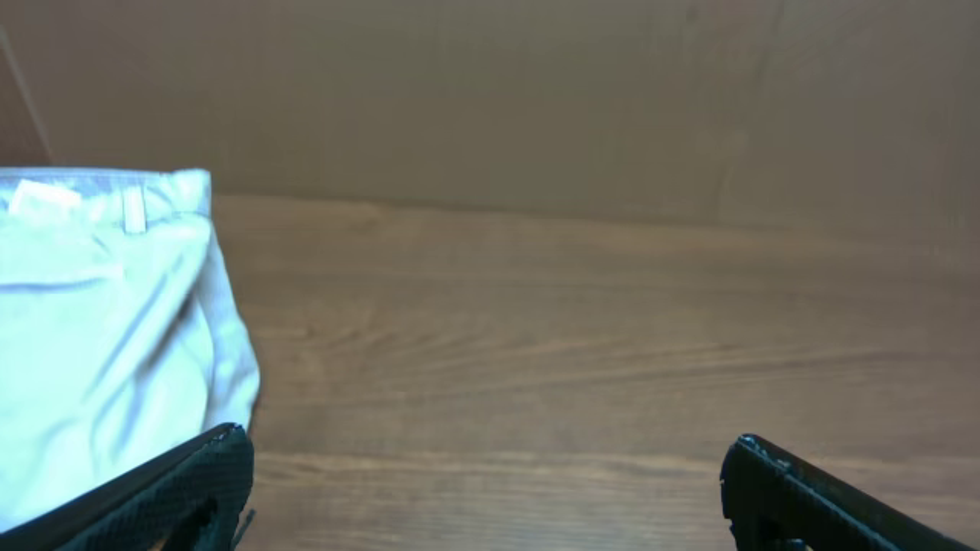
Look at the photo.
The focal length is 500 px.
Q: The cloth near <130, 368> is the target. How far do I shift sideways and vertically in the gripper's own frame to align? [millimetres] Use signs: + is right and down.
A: (-183, 79)
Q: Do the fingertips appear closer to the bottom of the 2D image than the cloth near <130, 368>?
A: yes
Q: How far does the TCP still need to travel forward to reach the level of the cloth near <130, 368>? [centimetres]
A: 13.3
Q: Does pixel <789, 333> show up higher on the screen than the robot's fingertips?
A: yes
